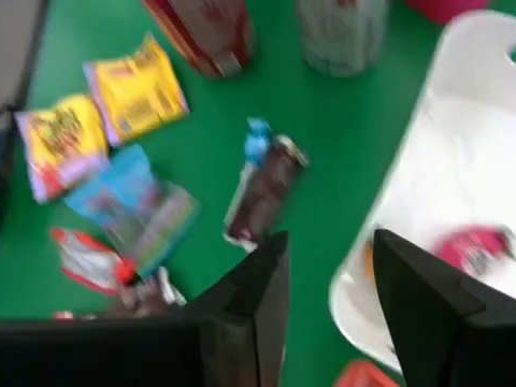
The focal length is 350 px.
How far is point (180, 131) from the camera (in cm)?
29.8
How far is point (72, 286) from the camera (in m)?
0.283
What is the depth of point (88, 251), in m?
0.263
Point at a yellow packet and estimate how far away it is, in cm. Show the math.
Location: (132, 81)
Opposite edges: (98, 105), (172, 72)
Size in the image = √((172 − 98)² + (105 − 72)²) = 81 px
True size ≈ 7.0 cm
Depth = focal length × true size / size in the image = 350 × 7.0 / 81 = 30.2 cm
